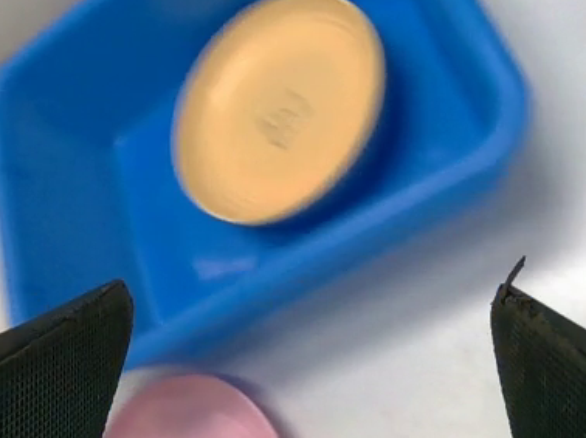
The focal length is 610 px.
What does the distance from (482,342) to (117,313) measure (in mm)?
316

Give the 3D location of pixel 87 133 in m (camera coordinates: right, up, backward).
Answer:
(-0.201, 0.084, -0.612)

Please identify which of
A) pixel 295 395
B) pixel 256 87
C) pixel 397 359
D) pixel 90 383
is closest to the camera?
pixel 90 383

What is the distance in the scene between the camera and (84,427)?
0.410ft

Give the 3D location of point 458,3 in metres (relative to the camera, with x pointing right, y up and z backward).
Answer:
(0.092, 0.120, -0.333)

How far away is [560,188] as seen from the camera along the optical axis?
0.40 metres

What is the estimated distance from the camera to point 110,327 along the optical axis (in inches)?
5.48

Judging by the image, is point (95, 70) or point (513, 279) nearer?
point (513, 279)

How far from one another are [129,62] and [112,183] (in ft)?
0.39

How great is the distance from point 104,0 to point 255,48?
0.13 meters

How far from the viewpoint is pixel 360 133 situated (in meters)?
0.44

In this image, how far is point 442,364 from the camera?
41.3cm

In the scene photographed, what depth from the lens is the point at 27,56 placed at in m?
0.54

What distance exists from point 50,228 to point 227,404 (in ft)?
0.69

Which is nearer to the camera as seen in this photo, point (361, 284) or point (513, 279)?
point (513, 279)

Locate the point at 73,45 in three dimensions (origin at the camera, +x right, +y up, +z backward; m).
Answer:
(-0.187, 0.149, -0.535)

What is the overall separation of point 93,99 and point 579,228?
0.44 meters

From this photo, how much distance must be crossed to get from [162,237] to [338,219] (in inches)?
7.06

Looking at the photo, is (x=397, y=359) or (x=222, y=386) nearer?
(x=397, y=359)

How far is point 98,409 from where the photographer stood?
132 mm

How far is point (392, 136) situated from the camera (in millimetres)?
469

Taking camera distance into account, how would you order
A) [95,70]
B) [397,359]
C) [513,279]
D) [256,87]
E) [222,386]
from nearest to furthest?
1. [513,279]
2. [397,359]
3. [222,386]
4. [256,87]
5. [95,70]

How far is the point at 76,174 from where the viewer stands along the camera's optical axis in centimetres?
58.3
